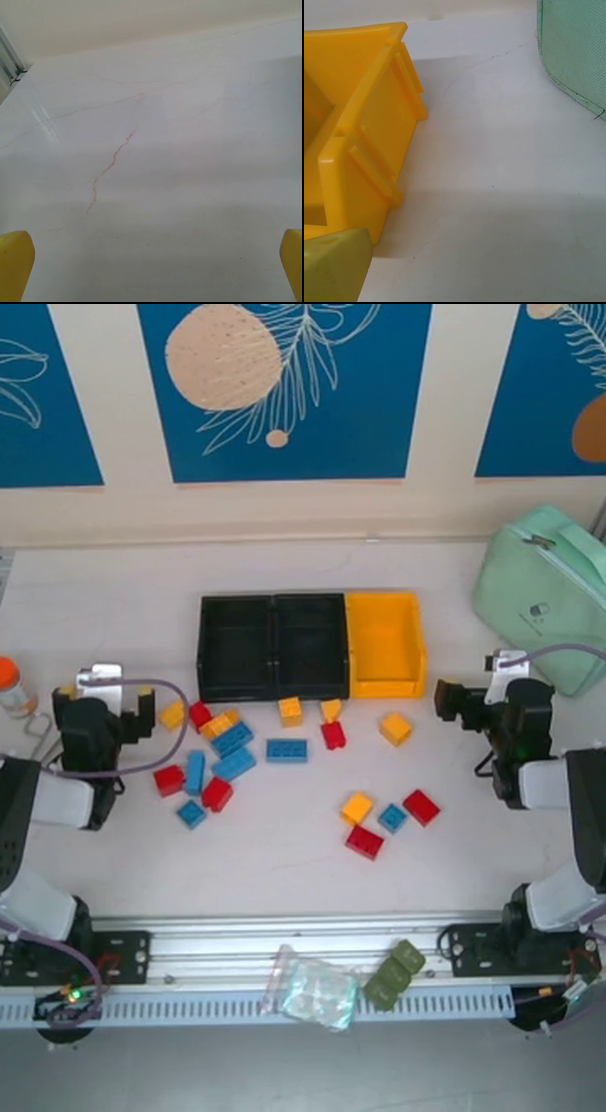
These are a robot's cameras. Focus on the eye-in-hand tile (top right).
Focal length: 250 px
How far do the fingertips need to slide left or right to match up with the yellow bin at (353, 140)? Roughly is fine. My estimate is 0.07 m to the left.
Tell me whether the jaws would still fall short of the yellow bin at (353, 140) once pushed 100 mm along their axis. no
